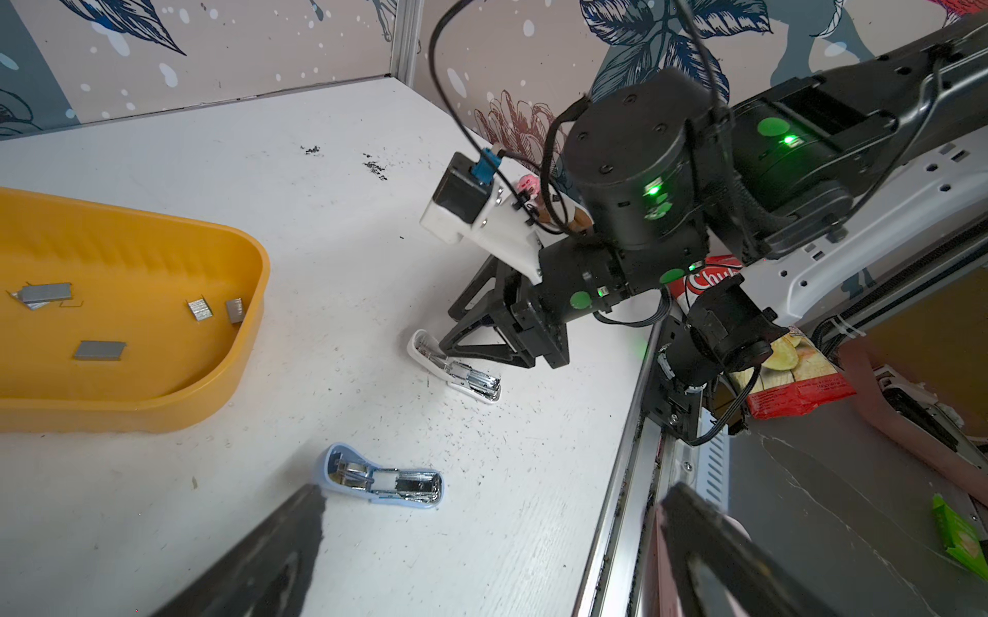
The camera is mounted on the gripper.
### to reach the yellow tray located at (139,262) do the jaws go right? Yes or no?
no

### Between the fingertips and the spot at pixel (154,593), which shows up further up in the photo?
the fingertips

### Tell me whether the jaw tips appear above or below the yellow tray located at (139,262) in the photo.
below

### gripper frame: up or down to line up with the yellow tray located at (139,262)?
down

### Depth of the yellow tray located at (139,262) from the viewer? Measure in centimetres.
31.6

